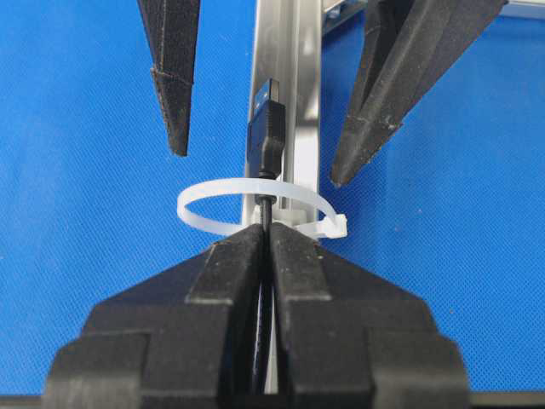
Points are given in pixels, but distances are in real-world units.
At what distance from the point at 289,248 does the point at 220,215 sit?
0.11 meters

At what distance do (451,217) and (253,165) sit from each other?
116 millimetres

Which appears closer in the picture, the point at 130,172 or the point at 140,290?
the point at 140,290

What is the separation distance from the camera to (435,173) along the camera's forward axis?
0.25 m

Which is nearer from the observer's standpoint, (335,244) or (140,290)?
(140,290)

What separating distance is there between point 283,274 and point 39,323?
0.14m

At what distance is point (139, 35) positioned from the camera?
0.27m

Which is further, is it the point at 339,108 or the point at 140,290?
the point at 339,108

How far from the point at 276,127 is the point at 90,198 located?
0.363 ft

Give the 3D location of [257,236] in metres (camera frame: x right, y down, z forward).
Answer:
(-0.003, 0.006, 0.144)

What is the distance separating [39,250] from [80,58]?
0.10m

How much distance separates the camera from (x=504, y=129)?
0.846 feet

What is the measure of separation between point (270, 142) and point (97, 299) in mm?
107

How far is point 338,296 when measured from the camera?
0.10 m

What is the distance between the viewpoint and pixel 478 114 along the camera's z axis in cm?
26.0

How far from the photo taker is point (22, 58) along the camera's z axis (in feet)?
0.85

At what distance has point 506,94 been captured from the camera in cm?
26.6

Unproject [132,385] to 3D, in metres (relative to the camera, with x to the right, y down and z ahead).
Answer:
(-0.019, 0.025, 0.078)

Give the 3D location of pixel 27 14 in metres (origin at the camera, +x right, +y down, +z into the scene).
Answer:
(-0.119, -0.097, 0.272)

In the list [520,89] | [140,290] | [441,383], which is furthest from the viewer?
[520,89]

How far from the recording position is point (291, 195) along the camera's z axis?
0.16m

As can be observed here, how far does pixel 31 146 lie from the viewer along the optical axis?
24.2cm

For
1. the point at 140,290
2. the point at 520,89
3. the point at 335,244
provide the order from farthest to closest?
1. the point at 520,89
2. the point at 335,244
3. the point at 140,290
